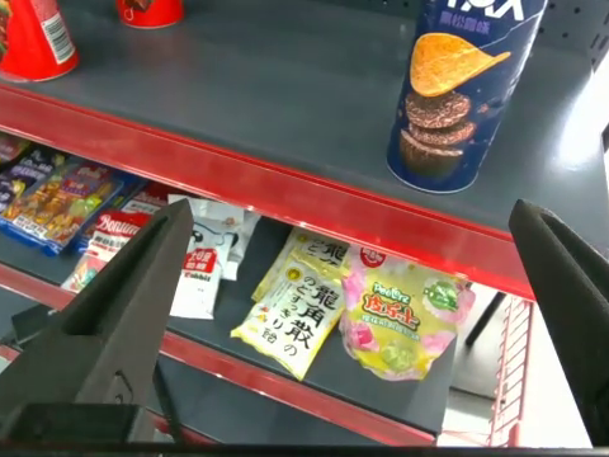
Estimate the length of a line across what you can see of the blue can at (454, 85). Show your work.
Real size ≈ 5.7 cm
Edge pixels: (409, 70), (506, 103)
Size in pixels = √((506 − 409)² + (103 − 70)²) = 102 px
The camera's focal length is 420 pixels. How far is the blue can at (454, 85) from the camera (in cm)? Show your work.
Depth = focal length × real size / size in pixels = 420 × 5.7 / 102 = 23.5 cm
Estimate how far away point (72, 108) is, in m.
0.334
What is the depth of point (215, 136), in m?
0.310
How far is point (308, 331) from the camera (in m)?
0.639
